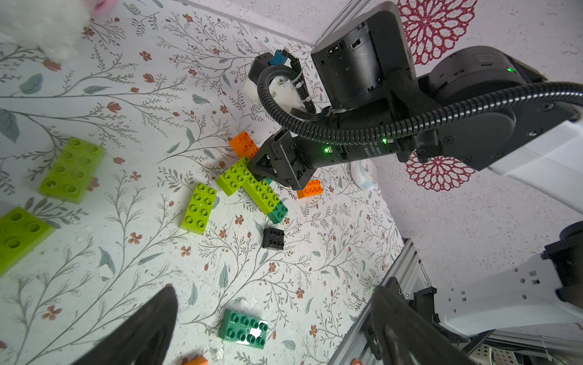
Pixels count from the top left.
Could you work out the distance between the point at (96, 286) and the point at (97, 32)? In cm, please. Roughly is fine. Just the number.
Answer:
33
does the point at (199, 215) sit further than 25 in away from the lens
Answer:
no
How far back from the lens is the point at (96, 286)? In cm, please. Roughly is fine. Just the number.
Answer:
22
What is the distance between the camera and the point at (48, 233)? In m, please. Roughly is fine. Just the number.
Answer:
0.20
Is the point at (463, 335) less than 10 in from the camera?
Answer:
no
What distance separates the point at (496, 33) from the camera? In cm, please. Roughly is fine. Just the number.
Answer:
49
